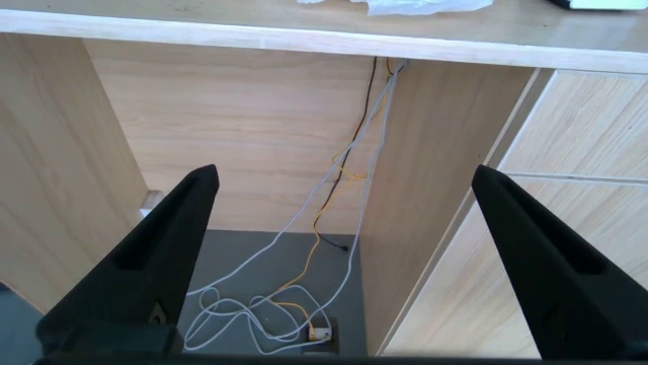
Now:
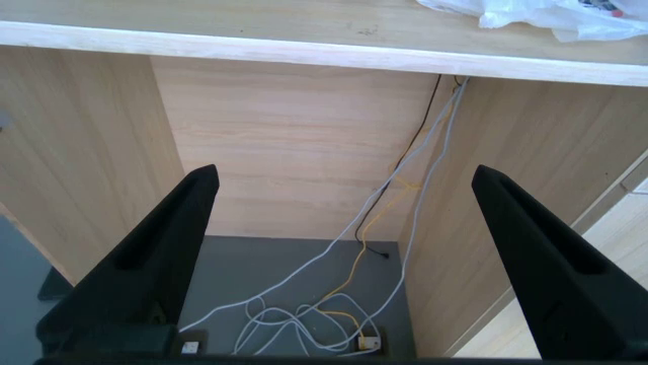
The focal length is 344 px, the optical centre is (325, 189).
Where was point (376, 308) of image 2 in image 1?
[326, 300]
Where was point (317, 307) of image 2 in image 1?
[271, 298]
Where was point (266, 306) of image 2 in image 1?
[220, 297]
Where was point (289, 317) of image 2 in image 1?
[241, 308]
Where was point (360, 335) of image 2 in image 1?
[310, 326]
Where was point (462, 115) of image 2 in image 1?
[397, 105]
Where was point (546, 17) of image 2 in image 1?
out of view
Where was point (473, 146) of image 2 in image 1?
[403, 136]
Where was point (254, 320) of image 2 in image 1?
[206, 311]
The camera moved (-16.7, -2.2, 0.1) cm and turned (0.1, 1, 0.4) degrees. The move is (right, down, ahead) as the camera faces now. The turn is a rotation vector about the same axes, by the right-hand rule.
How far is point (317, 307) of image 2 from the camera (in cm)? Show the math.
Same point in image 1: (271, 298)
Lens distortion: small
Without the rotation = (271, 298) rotated by (-0.1, -1, -0.4) degrees = (266, 299)
Parallax in x = 266 − 317 = -51 px
Pixels from centre = 266 − 325 = -59 px
Depth = (focal length × move right − pixels from centre × move ahead) / parallax = (344 × (-16.7) − (-59) × 0.1) / (-51) = (-5744.8 − (-5.9)) / (-51) = -5738.9 / (-51) = 112.5 cm
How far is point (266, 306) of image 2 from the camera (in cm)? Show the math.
Same point in image 1: (220, 297)
Lens distortion: small
Without the rotation = (220, 297) rotated by (-0.1, -1, -0.4) degrees = (214, 299)
Parallax in x = 214 − 266 = -52 px
Pixels from centre = 214 − 325 = -111 px
Depth = (focal length × move right − pixels from centre × move ahead) / parallax = (344 × (-16.7) − (-111) × 0.1) / (-52) = (-5744.8 − (-11.1)) / (-52) = -5733.7 / (-52) = 110.3 cm
